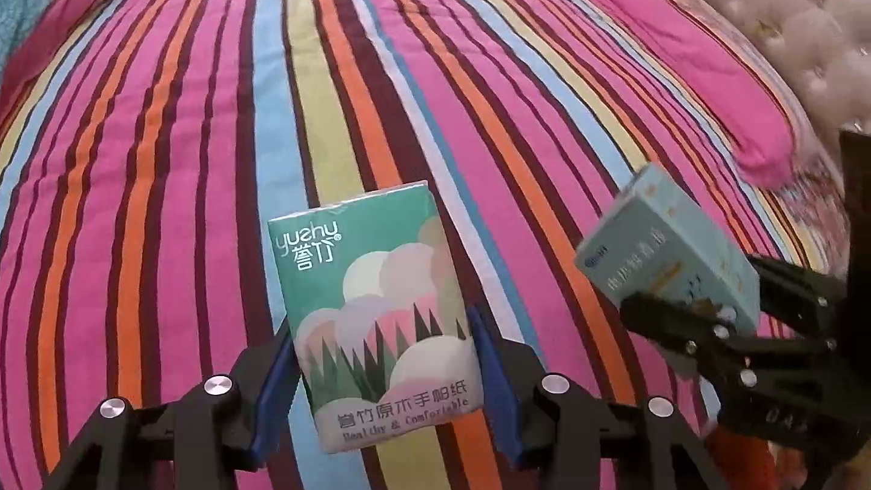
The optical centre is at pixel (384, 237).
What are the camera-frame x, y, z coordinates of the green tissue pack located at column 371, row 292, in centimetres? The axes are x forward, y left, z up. (9.6, 0.4, -1.7)
